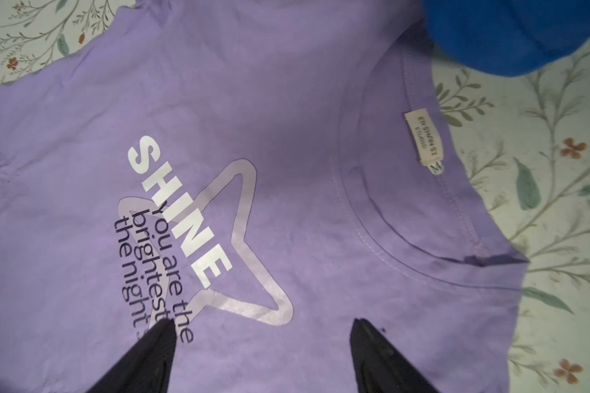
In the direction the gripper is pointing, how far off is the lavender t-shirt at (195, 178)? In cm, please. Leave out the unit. 13.5
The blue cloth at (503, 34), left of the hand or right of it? right
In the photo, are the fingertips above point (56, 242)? No.
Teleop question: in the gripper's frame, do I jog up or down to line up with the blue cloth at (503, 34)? up
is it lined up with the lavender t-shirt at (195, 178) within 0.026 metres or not No.
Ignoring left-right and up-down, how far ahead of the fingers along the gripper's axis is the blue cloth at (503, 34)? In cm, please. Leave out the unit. 6.7
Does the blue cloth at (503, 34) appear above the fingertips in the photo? Yes.
